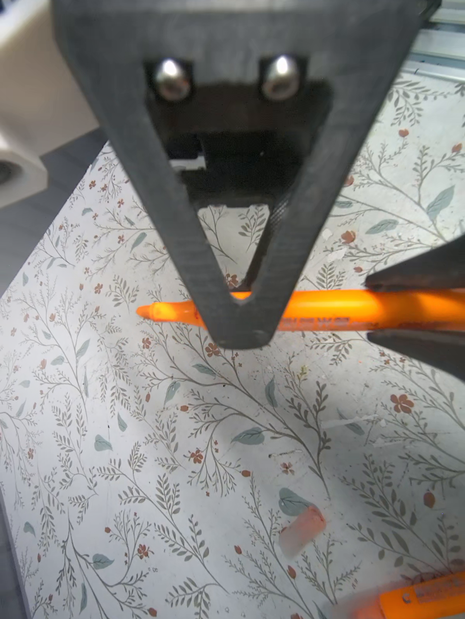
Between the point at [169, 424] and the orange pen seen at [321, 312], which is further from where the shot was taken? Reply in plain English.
The point at [169, 424], it's more distant.
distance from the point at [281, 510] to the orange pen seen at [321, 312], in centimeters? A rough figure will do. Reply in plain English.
21 centimetres or so.
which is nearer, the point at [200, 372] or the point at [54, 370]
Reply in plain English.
The point at [200, 372], I think.
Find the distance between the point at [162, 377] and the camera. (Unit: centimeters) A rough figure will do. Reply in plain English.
About 30 centimetres from the camera.
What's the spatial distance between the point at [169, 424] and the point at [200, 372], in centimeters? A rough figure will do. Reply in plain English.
I'd say 7 centimetres.
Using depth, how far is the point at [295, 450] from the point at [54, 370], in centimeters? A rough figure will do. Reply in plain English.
The distance is about 34 centimetres.
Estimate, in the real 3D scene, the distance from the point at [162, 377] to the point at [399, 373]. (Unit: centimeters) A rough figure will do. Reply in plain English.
~22 centimetres
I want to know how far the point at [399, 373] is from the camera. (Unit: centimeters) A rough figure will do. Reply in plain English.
20 centimetres, roughly.
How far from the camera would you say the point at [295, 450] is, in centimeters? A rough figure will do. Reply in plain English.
It's 22 centimetres away.
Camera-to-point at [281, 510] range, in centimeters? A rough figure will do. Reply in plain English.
It's about 22 centimetres away.
